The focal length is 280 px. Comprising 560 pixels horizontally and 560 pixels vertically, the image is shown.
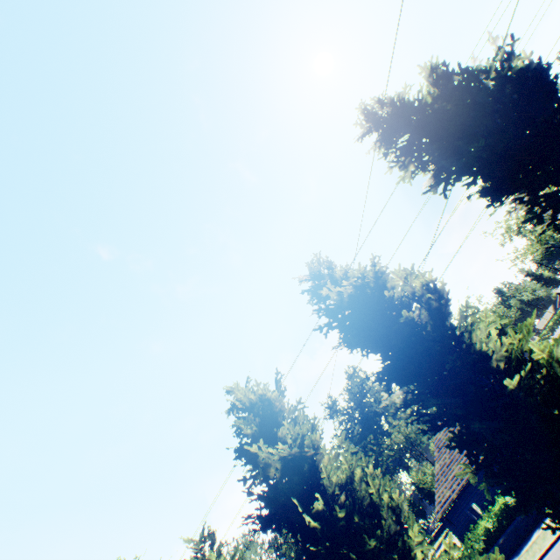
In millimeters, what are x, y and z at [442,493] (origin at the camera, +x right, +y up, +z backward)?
(13260, -17478, -22875)

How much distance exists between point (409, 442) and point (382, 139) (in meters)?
82.4

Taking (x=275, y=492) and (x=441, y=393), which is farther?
(x=275, y=492)

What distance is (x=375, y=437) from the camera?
75.6m

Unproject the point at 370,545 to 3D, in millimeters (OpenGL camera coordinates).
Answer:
(2111, -6191, -6527)

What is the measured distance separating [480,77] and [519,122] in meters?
2.00

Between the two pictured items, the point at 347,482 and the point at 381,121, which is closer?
the point at 347,482

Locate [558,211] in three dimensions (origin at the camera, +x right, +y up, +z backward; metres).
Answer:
(6.02, 1.48, -6.05)

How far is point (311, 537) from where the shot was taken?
7828 mm

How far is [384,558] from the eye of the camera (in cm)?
645

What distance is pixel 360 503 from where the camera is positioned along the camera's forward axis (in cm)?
767

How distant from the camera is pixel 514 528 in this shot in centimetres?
1745

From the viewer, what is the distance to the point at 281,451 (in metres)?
8.76

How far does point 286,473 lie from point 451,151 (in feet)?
35.2

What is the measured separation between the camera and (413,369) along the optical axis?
6320mm

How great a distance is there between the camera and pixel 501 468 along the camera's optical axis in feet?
18.4

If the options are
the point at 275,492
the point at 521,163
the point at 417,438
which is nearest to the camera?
the point at 521,163

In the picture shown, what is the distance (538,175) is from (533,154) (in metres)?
1.15

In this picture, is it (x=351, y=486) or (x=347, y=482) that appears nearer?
(x=351, y=486)

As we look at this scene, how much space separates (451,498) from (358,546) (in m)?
21.9

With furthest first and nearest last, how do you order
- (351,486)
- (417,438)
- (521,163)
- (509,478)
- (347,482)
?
(417,438), (347,482), (351,486), (521,163), (509,478)

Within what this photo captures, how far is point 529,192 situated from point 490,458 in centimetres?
618

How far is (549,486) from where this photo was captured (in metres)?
4.85
